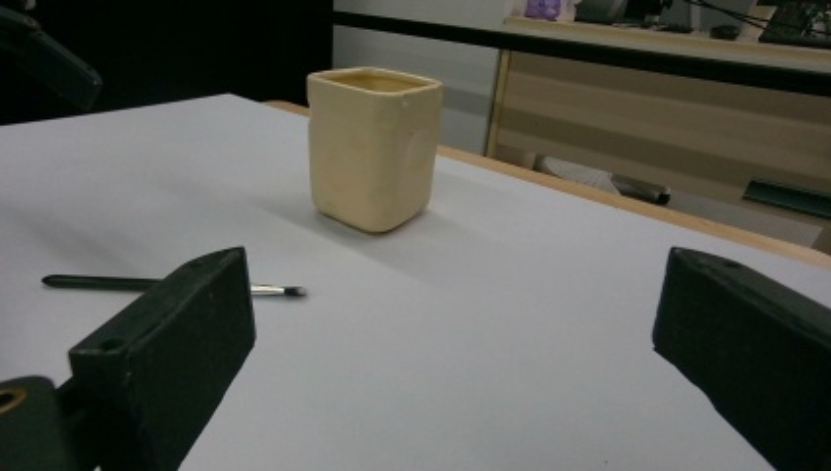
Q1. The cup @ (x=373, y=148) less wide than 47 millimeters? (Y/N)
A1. N

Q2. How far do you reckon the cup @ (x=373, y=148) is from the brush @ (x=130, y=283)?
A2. 17.2 centimeters

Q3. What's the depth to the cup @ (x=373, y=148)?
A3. 29.2 centimeters

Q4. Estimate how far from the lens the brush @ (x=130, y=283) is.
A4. 25.5 centimeters

